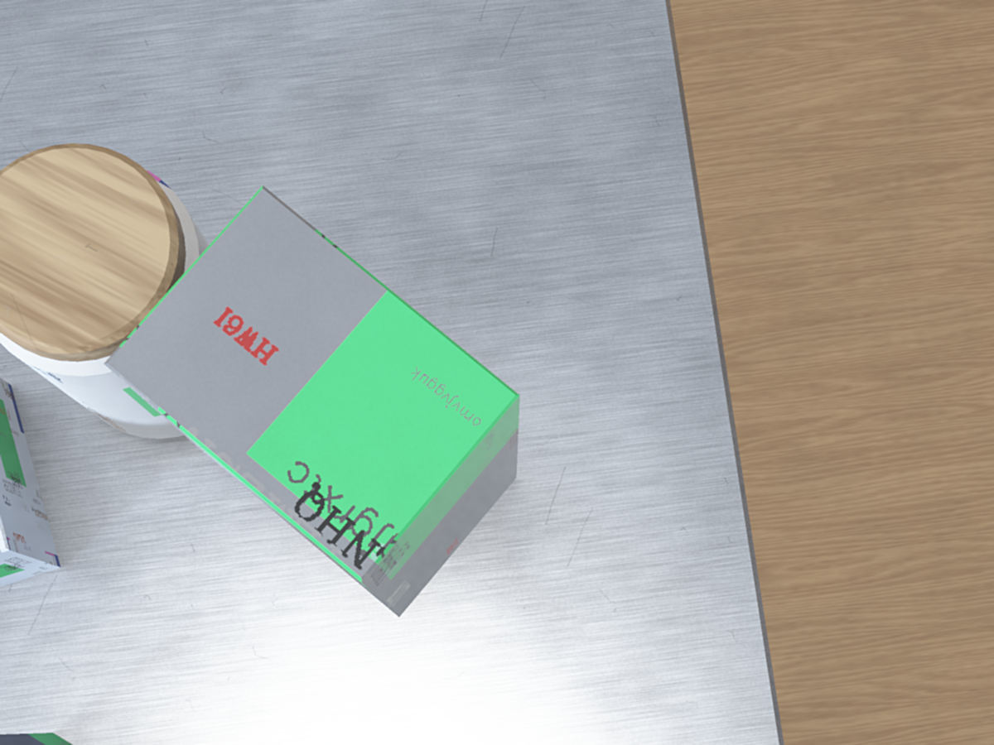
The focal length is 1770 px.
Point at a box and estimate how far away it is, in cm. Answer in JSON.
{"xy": [327, 399], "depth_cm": 44.9}
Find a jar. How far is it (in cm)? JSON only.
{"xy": [88, 270], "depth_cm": 47.7}
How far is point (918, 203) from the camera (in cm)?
130.7
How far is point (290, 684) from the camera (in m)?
0.59
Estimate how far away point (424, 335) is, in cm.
45.2
